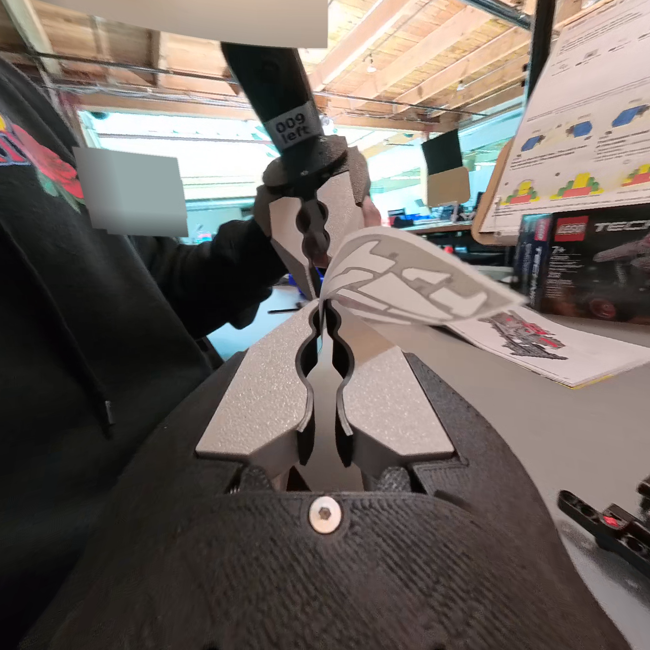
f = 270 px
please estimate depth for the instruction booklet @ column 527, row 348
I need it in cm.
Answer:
30.9 centimeters or so.
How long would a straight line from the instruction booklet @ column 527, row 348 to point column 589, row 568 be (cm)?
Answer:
I'd say 23.3 centimeters.
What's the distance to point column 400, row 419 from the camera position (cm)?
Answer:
The camera is 7.2 centimeters from point column 400, row 419.
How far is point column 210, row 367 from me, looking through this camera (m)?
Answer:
Estimated at 0.277 meters.
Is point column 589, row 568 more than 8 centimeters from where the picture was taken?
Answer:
Yes.
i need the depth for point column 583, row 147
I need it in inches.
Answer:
18.1 inches or so.
